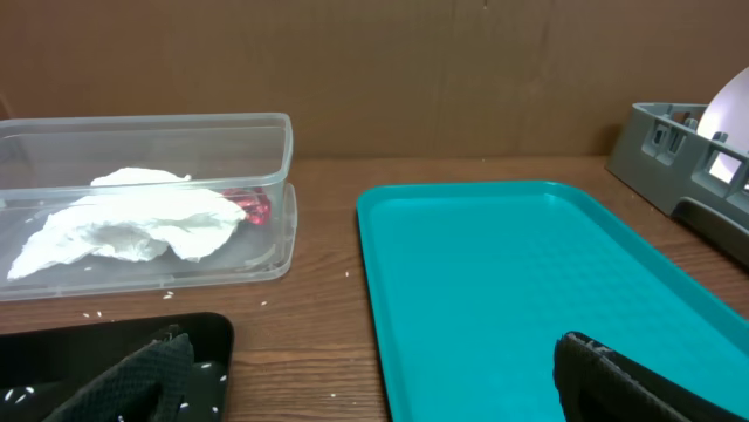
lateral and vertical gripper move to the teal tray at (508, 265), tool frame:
right: 0.136 meters; down: 0.148 meters
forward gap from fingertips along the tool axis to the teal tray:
0.254 meters
